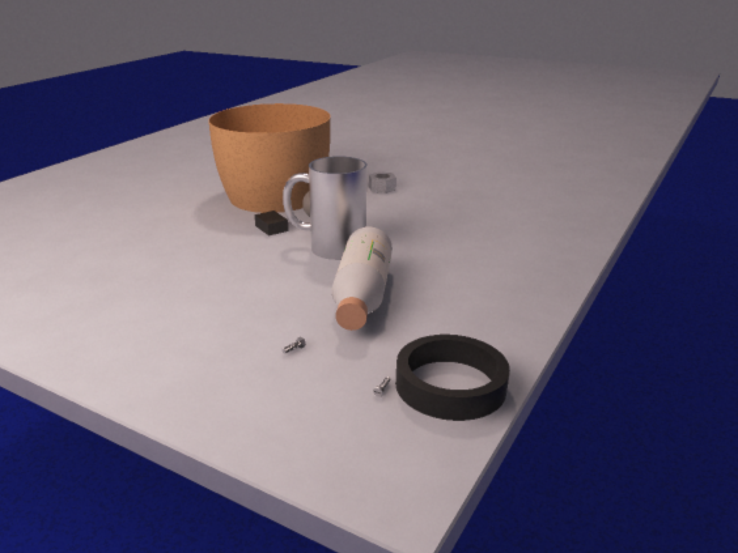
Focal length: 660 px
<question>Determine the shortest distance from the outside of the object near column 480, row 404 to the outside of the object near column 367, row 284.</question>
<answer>55mm</answer>
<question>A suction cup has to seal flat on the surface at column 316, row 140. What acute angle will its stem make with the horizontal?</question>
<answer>2°</answer>
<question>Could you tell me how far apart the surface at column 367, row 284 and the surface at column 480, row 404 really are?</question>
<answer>179mm</answer>
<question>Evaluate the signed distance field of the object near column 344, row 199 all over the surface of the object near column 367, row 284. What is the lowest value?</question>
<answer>22mm</answer>
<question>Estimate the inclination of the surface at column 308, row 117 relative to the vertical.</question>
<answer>1°</answer>
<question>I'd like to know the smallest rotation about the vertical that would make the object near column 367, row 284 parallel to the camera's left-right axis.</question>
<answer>84°</answer>
